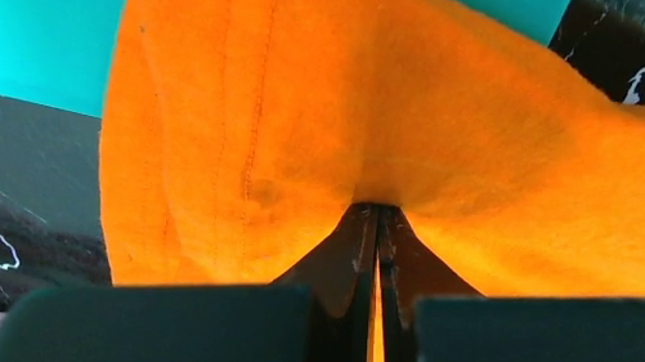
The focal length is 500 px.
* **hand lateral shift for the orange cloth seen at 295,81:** 18 mm left
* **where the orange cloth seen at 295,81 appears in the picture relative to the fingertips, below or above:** above
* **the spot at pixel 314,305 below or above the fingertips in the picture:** below
